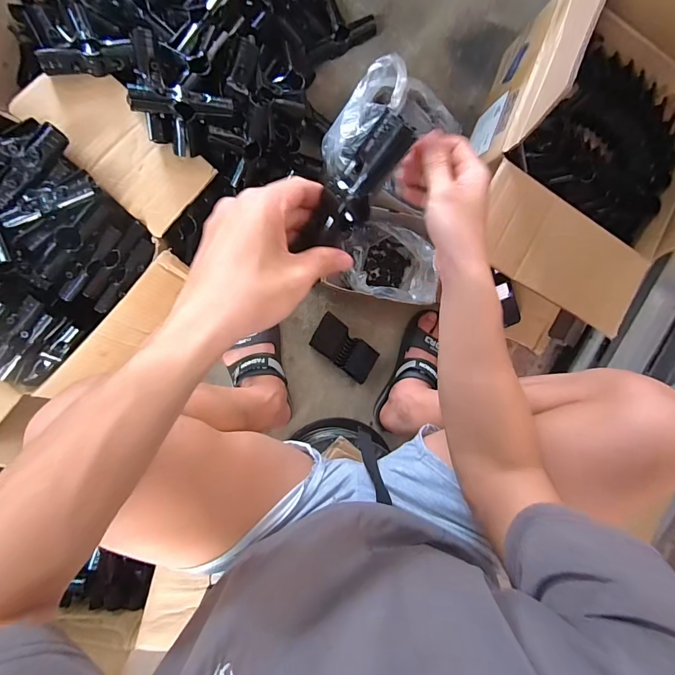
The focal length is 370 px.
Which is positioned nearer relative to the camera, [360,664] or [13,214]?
[360,664]

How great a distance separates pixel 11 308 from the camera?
52.2 cm

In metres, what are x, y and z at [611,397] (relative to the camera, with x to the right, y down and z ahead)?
(0.285, 0.063, 0.390)

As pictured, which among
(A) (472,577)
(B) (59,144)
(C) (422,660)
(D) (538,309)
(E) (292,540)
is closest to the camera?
(C) (422,660)

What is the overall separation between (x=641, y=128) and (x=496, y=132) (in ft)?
0.86

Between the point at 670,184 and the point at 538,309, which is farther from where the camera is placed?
the point at 538,309

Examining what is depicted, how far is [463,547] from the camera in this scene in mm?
448

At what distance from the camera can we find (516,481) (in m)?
0.35

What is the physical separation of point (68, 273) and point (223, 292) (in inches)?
17.60

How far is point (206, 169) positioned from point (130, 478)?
0.47 meters

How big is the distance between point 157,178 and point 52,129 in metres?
0.13

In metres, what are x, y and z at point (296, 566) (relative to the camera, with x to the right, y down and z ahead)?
(-0.036, 0.200, 0.328)

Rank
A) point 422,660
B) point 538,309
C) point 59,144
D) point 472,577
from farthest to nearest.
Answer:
point 538,309 > point 59,144 > point 472,577 > point 422,660

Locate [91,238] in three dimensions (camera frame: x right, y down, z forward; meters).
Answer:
(-0.349, -0.141, 0.532)

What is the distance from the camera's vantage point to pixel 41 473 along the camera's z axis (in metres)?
0.22

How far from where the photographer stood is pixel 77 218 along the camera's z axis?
0.52 meters

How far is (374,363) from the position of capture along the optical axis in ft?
2.39

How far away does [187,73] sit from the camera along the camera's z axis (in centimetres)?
52.2

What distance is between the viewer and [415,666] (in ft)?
0.76

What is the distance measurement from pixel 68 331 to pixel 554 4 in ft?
2.82

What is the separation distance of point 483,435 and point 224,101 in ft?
1.81

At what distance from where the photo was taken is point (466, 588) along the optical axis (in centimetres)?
28.4

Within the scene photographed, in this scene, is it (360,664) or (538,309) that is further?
(538,309)
